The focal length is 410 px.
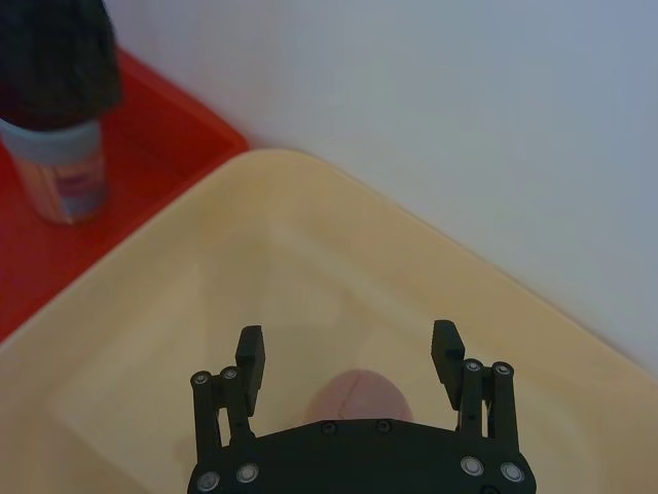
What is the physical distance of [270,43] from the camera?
0.803 ft

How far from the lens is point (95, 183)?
9.98 inches

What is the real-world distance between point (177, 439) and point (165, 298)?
83mm

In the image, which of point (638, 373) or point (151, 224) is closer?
point (151, 224)

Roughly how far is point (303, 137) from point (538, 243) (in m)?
0.163

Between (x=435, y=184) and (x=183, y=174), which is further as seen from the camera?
(x=183, y=174)

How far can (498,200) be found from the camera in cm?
23.2

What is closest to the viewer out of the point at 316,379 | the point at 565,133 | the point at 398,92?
the point at 565,133

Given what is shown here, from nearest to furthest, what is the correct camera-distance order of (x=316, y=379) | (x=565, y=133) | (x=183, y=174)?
(x=565, y=133) → (x=316, y=379) → (x=183, y=174)

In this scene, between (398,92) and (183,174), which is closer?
(398,92)

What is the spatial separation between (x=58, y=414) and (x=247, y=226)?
6.23 inches

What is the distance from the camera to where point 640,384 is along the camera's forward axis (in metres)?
0.251

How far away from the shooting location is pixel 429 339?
0.301 metres

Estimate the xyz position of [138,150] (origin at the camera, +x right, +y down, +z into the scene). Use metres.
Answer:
(-0.150, -0.075, 0.312)

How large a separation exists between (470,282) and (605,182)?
101mm

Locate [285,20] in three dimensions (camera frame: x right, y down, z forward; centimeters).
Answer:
(-2.6, -13.0, 23.0)

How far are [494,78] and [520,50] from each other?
0.054 ft

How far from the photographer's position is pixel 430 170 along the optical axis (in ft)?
0.794

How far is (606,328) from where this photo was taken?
0.243 m

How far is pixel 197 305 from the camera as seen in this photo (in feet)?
0.862

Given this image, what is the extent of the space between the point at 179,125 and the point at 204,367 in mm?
169

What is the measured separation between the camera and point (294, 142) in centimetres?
28.2

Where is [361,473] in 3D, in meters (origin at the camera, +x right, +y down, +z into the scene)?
(0.007, 0.055, 0.096)
